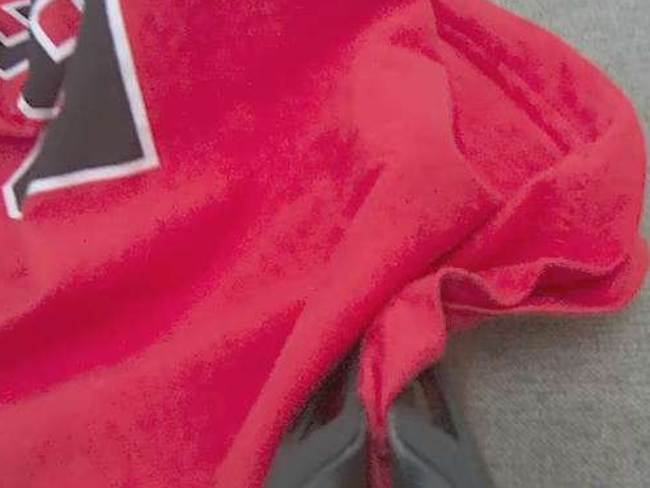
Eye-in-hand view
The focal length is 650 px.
The spot at pixel 471,342 appears at a camera distance of 12.5 centimetres.
The spot at pixel 64,342 is at a depth of 14.7 centimetres.
Going straight from the spot at pixel 395,80 to the spot at pixel 471,342 covers 6.0 centimetres.
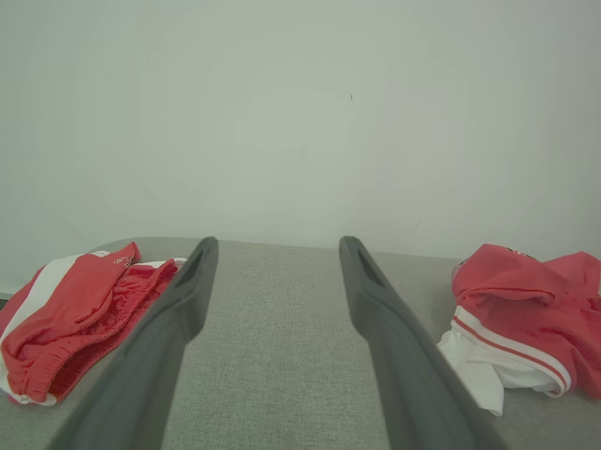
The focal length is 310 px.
The spot at pixel 203,34 appears at a camera distance of 54.4 centimetres.
The spot at pixel 154,166 is at a depth of 61.2 centimetres.
Going straight from the spot at pixel 154,166 to the spot at pixel 216,223 covers 17.4 centimetres.
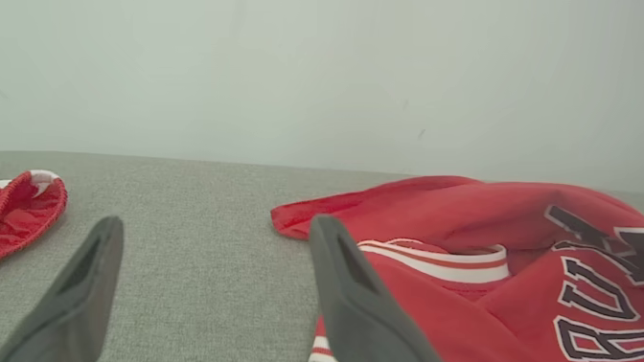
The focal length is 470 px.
The spot at pixel 493,161 appears at a camera distance of 72.4 centimetres.
The spot at pixel 219,169 is at a depth of 44.7 centimetres.
Going straight from the spot at pixel 43,197 to the spot at pixel 27,145 covers 35.2 centimetres.
